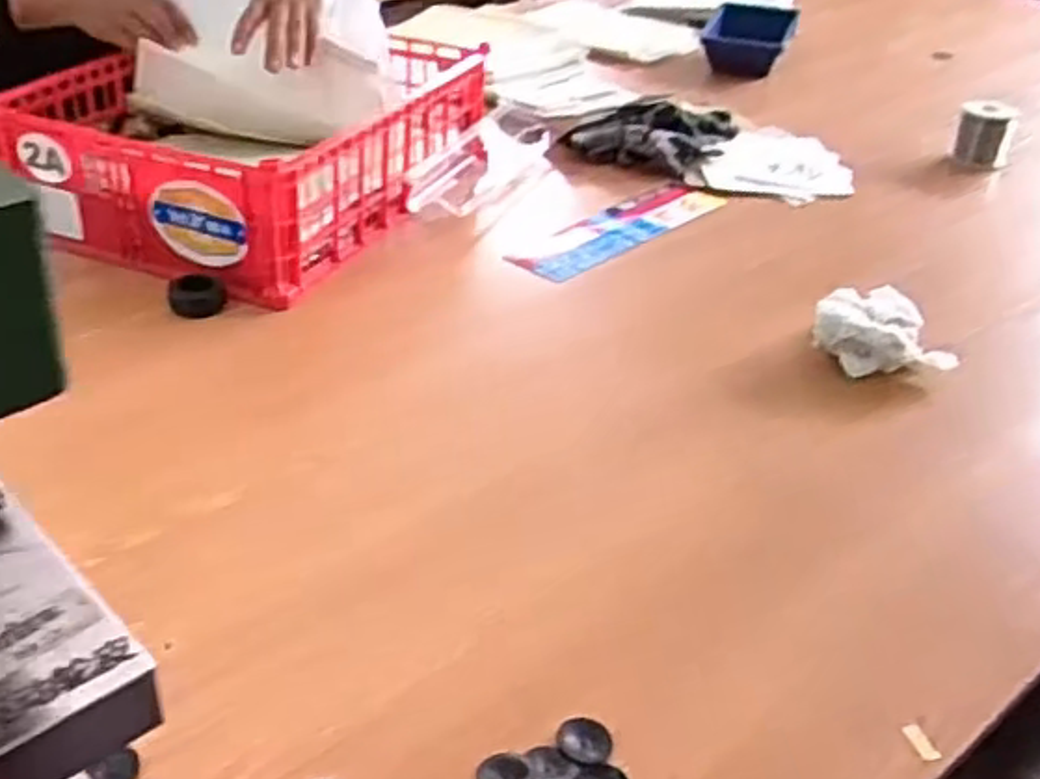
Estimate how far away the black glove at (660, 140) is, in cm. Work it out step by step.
Opposite edges: (558, 140), (740, 128)
Physical span: about 20.2 cm
Span in pixels = sqrt((740 - 558)^2 + (140 - 128)^2) = 182 px
Focal length: about 1070 px
Depth = focal length * physical span / span in pixels = 1070 * 20.2 / 182 = 118.8 cm
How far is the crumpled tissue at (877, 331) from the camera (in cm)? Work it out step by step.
Opposite edges: (816, 305), (958, 365)
Physical span: about 12.2 cm
Span in pixels = sqrt((958 - 816)^2 + (365 - 305)^2) = 154 px
Depth = focal length * physical span / span in pixels = 1070 * 12.2 / 154 = 84.8 cm
